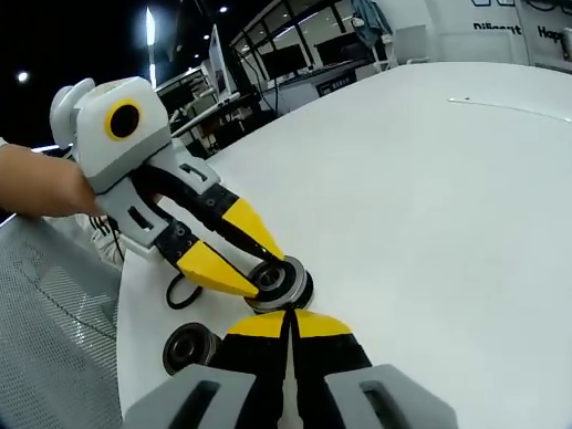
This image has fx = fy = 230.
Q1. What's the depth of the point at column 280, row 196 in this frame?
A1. 26.1 centimetres

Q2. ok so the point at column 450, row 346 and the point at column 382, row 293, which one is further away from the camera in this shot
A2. the point at column 382, row 293

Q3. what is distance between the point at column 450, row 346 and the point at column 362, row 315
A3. 5.3 centimetres

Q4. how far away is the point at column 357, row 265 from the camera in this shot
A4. 14.5 centimetres

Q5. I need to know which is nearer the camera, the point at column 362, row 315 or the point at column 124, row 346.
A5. the point at column 362, row 315

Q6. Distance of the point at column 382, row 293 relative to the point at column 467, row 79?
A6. 59.9 centimetres

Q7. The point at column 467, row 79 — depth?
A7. 37.3 centimetres

